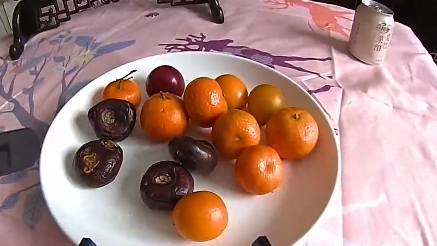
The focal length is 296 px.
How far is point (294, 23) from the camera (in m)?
0.444
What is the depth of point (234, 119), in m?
0.232
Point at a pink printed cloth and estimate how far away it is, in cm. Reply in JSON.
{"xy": [396, 190], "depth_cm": 21.8}
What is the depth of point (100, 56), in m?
0.398
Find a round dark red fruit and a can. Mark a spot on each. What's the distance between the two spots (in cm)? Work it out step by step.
Round dark red fruit: pixel (164, 81), depth: about 28.7 cm
Can: pixel (370, 32), depth: about 32.4 cm
Offset across the image: about 30.8 cm
Depth offset = 32.4 - 28.7 = 3.7 cm
Straight-line distance = sqrt(offset across the image^2 + depth offset^2) = sqrt(30.8^2 + 3.7^2) = 31.0 cm
